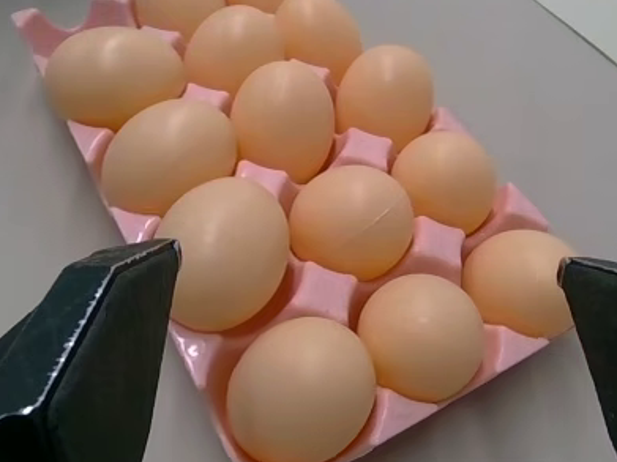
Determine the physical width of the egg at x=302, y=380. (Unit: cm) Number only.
4.3

